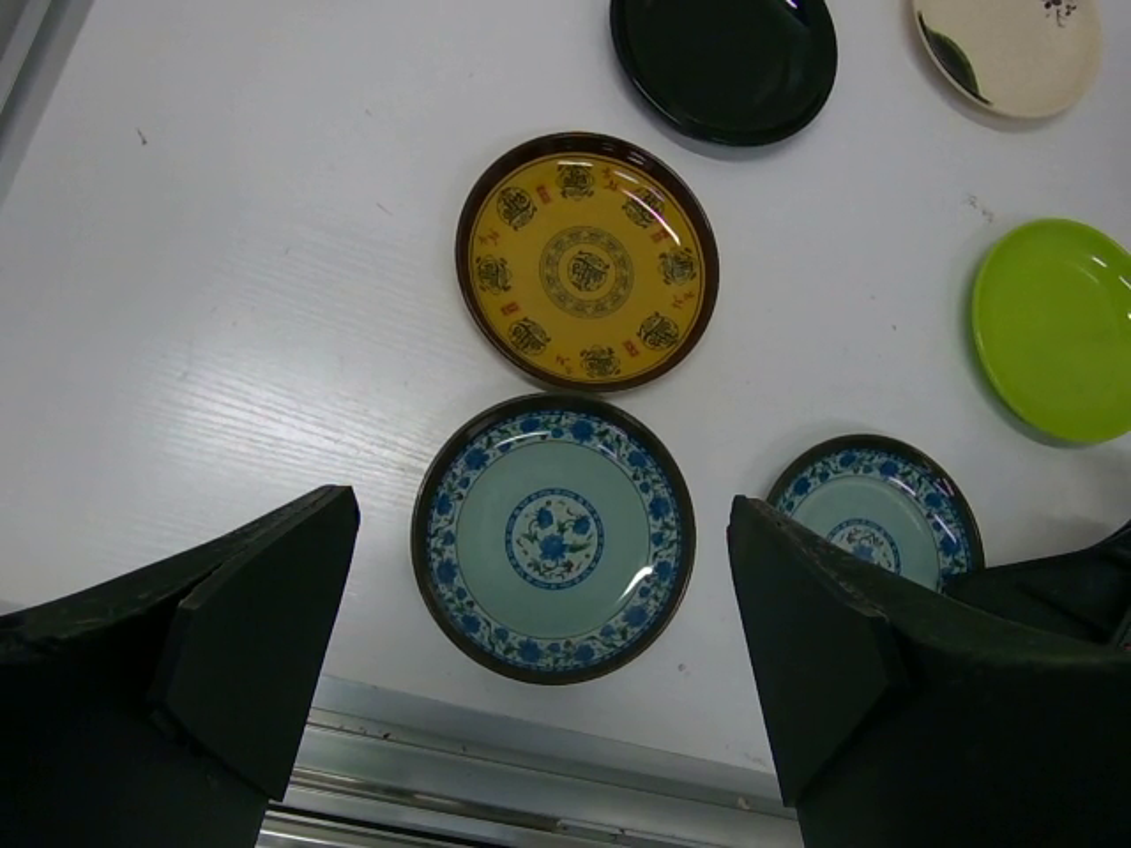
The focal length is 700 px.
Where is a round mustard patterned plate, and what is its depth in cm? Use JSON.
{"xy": [587, 255], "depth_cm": 39.8}
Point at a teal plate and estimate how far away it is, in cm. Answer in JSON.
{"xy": [555, 522], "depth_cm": 37.5}
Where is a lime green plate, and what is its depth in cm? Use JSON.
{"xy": [1054, 281], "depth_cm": 46.6}
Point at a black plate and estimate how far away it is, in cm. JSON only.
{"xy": [739, 71], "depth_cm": 43.3}
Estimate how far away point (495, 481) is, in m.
0.37
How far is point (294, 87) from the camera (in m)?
0.38
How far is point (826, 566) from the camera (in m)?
0.10
